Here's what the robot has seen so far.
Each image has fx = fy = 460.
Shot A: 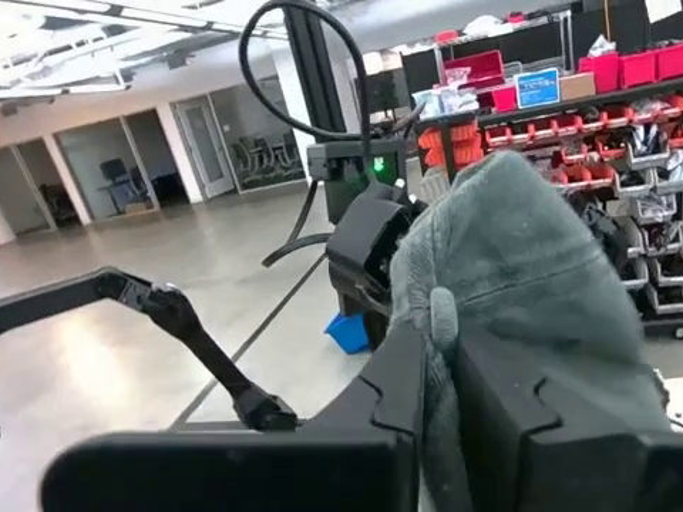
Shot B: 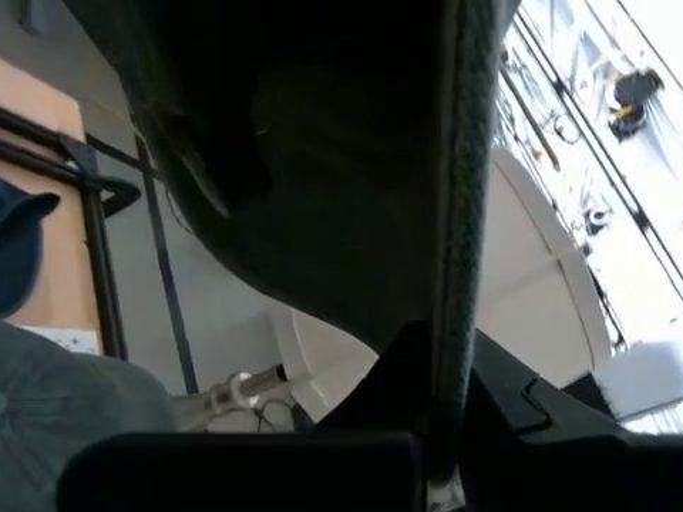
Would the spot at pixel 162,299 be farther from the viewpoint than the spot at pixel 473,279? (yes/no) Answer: yes
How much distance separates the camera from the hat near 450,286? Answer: 0.07 metres
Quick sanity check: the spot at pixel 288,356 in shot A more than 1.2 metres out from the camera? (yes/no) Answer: yes
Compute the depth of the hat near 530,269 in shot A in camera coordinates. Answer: 0.10 metres
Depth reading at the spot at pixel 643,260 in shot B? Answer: 3.23 metres
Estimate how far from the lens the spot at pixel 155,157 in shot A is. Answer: 5.90 metres
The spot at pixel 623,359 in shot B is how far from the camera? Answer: 3.27 metres
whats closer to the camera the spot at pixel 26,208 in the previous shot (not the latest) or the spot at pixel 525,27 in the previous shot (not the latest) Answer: the spot at pixel 525,27 in the previous shot (not the latest)
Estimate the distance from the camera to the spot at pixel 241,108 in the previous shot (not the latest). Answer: 5.79 metres
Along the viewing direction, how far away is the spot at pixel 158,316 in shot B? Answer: 2.04 metres
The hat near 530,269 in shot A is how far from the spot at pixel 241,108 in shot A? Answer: 6.10 metres
